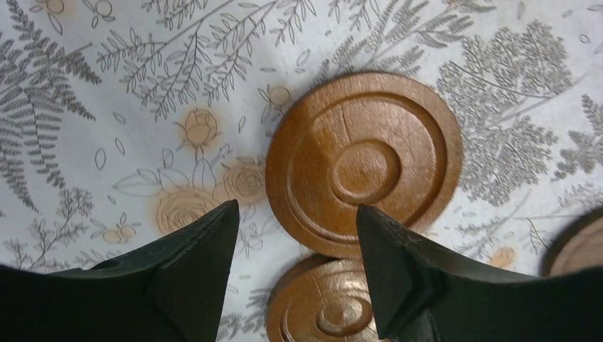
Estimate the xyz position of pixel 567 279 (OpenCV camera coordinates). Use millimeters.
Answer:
(33, 13, 38)

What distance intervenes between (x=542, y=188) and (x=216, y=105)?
0.679 ft

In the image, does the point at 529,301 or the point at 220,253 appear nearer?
the point at 529,301

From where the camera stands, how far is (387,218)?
120 mm

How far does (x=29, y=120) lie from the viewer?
0.149 m

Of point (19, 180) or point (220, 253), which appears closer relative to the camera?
point (220, 253)

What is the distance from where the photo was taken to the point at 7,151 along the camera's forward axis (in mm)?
154

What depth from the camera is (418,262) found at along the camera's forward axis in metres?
0.077

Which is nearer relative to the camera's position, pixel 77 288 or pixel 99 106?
pixel 77 288

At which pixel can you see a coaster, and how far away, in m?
[364, 162], 0.168 m

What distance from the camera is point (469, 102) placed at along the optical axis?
16.7 centimetres

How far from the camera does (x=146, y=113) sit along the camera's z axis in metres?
0.153

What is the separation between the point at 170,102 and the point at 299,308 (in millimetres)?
150

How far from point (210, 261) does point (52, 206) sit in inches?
4.94

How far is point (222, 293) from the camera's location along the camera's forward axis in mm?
123

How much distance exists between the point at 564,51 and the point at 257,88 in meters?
0.163

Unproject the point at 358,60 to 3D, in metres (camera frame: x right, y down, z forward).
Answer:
(0.028, -0.057, 0.152)

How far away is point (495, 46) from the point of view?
15.6 centimetres
